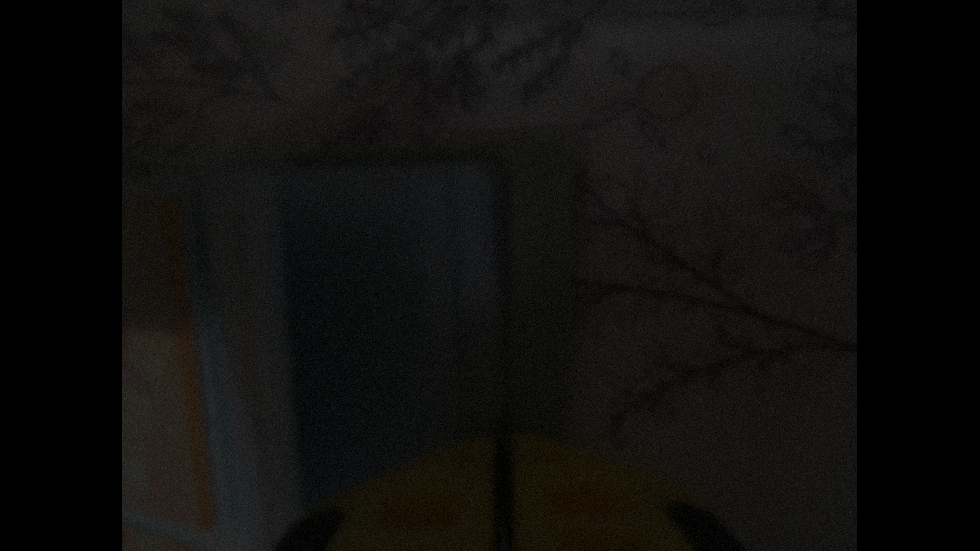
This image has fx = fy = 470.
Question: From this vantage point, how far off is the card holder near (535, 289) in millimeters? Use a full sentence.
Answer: The depth of the card holder near (535, 289) is 86 millimeters.

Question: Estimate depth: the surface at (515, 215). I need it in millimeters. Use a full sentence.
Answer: The camera sees the surface at (515, 215) at a depth of 85 millimeters.

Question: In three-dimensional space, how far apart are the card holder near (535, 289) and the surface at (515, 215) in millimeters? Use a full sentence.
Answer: The segment joining the card holder near (535, 289) and the surface at (515, 215) has a length of 14 millimeters.

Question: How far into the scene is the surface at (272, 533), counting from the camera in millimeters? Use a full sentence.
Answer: From the lens, the surface at (272, 533) is about 111 millimeters away.

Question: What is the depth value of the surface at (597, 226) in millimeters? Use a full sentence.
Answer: Seen from the camera, the surface at (597, 226) lies at a depth of 83 millimeters.

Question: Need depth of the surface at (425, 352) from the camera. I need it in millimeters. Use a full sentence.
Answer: The distance between the lens and the surface at (425, 352) is 89 millimeters.

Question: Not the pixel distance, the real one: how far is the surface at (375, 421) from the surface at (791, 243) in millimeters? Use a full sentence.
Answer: Measured in 3D, the distance from the surface at (375, 421) to the surface at (791, 243) is 83 millimeters.

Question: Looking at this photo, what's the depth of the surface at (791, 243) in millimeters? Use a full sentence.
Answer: Seen from the camera, the surface at (791, 243) lies at a depth of 73 millimeters.

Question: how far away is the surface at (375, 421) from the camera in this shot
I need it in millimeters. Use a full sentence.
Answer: From the lens, the surface at (375, 421) is about 95 millimeters away.

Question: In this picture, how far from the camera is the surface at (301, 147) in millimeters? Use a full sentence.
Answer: The image puts the surface at (301, 147) at a depth of 100 millimeters.

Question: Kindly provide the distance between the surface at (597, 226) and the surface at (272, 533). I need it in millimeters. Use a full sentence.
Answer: distance from the surface at (597, 226) to the surface at (272, 533) is roughly 104 millimeters

